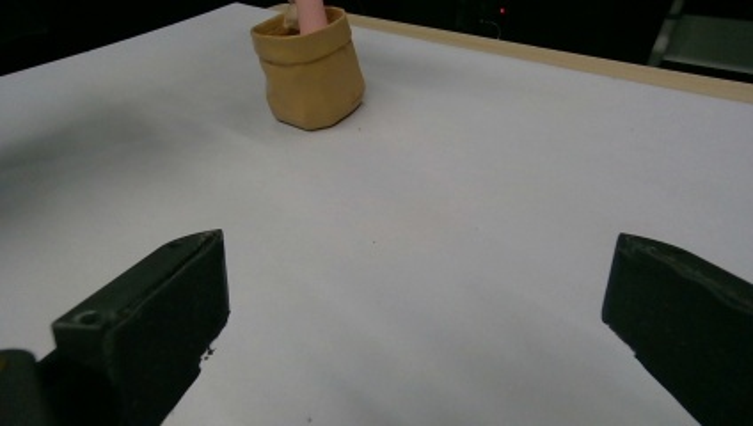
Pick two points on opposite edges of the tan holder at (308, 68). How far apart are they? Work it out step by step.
True span ≈ 7.3 cm
Edge pixels: (264, 75), (354, 53)
Apparent span = √((354 − 264)² + (75 − 53)²) = 93 px
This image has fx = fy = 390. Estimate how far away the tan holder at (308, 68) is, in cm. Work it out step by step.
Depth = focal length × true span ÷ apparent span = 390 × 7.3 ÷ 93 = 30.6 cm
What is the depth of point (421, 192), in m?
0.255
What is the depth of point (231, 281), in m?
0.213
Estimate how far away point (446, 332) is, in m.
0.180
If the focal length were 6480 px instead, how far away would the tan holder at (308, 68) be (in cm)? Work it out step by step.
Depth = focal length × true span ÷ apparent span = 6480 × 7.3 ÷ 93 = 508.6 cm
